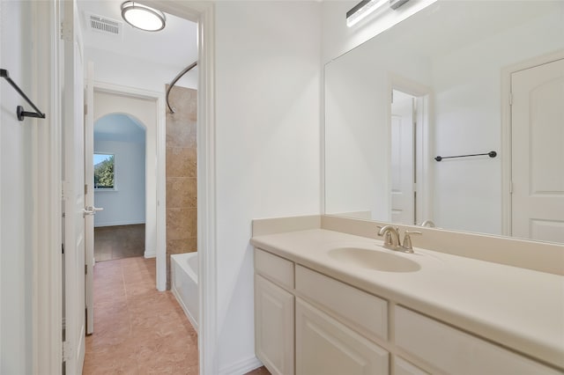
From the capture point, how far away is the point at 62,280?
117 centimetres

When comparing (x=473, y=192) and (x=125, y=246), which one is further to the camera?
(x=125, y=246)

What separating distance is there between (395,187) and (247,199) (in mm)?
924

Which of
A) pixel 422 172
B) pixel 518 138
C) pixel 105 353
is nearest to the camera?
pixel 518 138

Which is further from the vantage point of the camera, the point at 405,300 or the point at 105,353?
the point at 105,353

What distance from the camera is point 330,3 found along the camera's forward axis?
1.83 m

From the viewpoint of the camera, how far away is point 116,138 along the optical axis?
7184mm

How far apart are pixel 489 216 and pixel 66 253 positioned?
6.26 ft

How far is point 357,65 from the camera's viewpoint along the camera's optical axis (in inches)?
69.7

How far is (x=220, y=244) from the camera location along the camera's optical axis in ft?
4.87

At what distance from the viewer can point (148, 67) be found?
2.78 metres

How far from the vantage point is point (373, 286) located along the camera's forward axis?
0.85 metres

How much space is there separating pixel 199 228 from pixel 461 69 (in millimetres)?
1598

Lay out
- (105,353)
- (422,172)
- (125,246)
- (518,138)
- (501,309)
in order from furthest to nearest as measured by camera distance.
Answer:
(125,246), (105,353), (422,172), (518,138), (501,309)

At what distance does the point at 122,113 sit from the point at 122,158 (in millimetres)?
4711

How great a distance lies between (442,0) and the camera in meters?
1.26

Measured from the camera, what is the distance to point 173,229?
2.89m

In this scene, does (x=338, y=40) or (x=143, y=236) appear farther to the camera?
(x=143, y=236)

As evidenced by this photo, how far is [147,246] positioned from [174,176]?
170 cm

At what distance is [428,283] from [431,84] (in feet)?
3.51

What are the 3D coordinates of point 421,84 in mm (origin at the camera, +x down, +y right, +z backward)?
(-574, 774, -1417)

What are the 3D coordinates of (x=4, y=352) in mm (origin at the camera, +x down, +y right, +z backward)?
(471, -790, -729)

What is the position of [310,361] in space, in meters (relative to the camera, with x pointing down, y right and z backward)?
(0.78, 0.13, -1.14)
